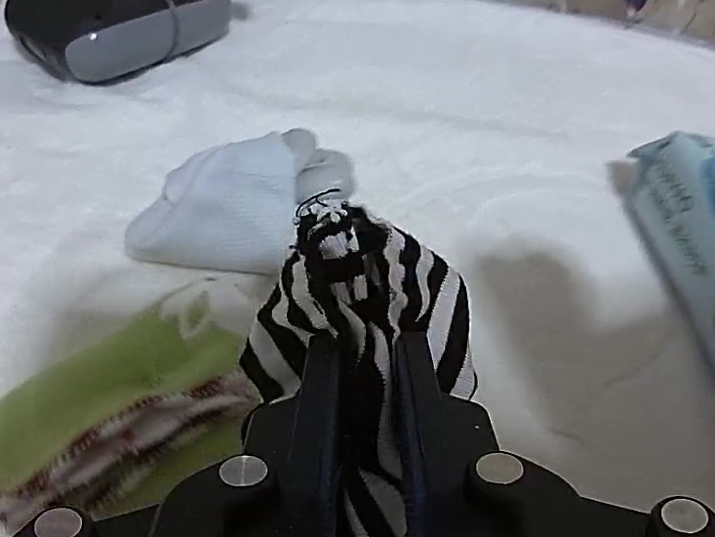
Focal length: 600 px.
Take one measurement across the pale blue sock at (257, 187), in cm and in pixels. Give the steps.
Actual span: about 7.6 cm
Edge pixels: (186, 267), (309, 131)
Span in the image = sqrt((309 - 186)^2 + (267 - 131)^2) = 183 px
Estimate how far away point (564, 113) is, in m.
0.369
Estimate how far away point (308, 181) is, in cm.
23.6
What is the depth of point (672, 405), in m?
0.209
